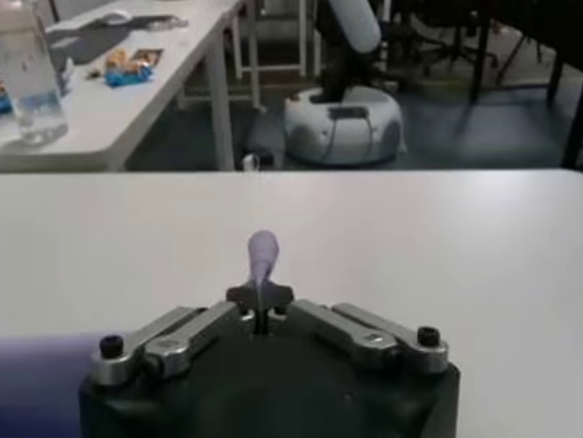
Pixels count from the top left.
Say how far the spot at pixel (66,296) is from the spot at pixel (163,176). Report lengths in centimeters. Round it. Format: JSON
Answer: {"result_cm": 22}
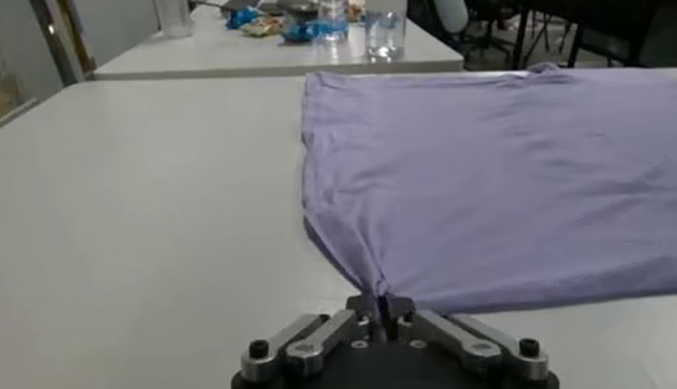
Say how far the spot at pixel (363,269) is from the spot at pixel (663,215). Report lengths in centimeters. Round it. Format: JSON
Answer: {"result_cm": 23}
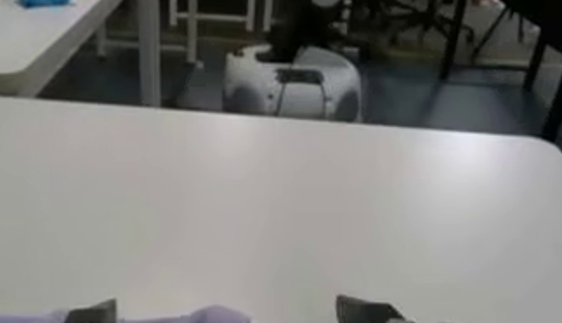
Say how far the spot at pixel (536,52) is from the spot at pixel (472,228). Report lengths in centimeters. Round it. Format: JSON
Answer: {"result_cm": 305}
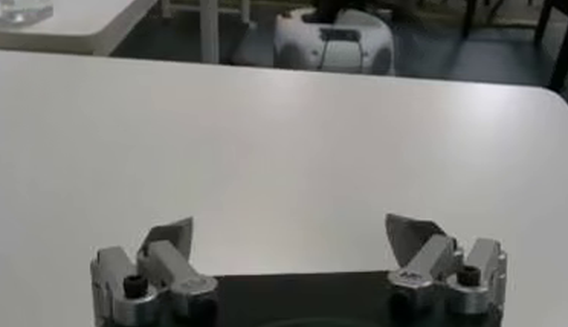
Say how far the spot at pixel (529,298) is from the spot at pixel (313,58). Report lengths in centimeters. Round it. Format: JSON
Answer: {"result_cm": 199}
